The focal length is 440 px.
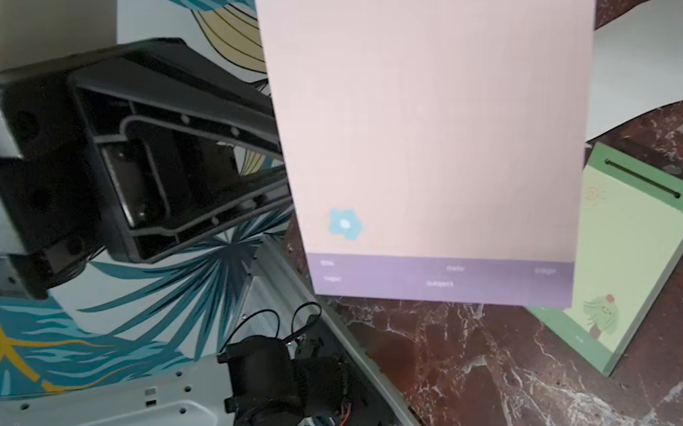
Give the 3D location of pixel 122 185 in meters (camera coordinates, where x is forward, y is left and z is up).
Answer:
(0.169, 0.071, 0.009)

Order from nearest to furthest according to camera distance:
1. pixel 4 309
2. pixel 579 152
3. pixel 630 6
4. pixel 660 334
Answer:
pixel 579 152
pixel 660 334
pixel 630 6
pixel 4 309

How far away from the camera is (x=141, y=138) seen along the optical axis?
166mm

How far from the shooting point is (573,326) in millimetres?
324

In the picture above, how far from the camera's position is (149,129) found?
0.167 m

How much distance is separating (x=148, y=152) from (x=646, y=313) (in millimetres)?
324

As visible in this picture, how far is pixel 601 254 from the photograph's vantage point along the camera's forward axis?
12.28 inches

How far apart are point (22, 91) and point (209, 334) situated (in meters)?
0.749

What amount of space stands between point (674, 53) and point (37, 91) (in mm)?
381

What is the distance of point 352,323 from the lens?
0.579 meters

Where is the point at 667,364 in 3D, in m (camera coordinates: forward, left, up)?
(0.276, -0.232, -0.102)

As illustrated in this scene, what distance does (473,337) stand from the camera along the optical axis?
0.420 meters

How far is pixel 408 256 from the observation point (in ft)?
0.480

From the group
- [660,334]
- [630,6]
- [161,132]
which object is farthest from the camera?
[630,6]

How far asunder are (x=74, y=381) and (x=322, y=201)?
0.765 m

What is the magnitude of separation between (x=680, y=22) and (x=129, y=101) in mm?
370

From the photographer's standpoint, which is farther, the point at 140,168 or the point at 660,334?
the point at 660,334

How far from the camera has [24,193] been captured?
158 mm

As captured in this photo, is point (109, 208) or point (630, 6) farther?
point (630, 6)

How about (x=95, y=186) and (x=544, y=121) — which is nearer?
(x=544, y=121)

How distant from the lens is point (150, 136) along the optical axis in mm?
168

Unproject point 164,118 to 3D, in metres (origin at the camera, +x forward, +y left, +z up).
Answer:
(0.159, 0.054, 0.029)

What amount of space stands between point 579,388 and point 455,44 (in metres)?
0.319
